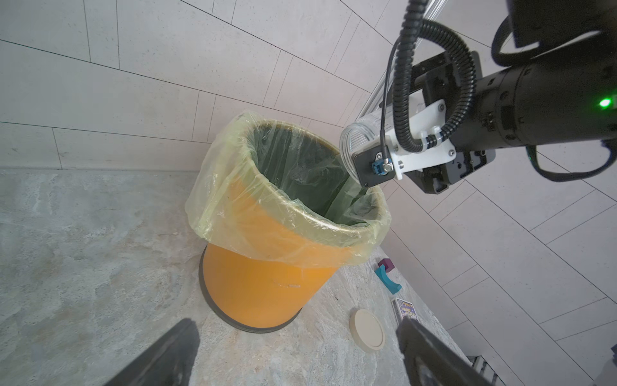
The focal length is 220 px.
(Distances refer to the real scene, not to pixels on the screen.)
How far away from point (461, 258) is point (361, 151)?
24.00 inches

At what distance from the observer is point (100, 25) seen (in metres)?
0.334

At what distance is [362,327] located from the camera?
0.461m

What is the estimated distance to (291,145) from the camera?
1.250ft

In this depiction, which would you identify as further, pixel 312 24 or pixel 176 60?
pixel 312 24

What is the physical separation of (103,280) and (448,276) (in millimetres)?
815

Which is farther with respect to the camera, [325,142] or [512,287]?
[512,287]

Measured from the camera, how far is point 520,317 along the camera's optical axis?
538 millimetres

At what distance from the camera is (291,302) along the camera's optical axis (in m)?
0.326

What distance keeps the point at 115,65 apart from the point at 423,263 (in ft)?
2.906

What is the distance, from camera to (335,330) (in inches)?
17.49

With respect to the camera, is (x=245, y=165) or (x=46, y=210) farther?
(x=46, y=210)

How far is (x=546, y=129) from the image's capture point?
0.145 meters

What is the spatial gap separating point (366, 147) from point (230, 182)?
14.4cm

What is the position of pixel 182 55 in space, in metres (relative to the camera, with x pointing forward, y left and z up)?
(0.412, 0.225, 0.262)

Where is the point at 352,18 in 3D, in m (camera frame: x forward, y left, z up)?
(0.541, -0.132, 0.431)

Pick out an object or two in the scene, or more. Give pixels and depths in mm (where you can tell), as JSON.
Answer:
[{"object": "glass jar", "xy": [359, 142]}, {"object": "orange bin", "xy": [267, 280], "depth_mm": 279}]

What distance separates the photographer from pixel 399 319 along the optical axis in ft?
1.743
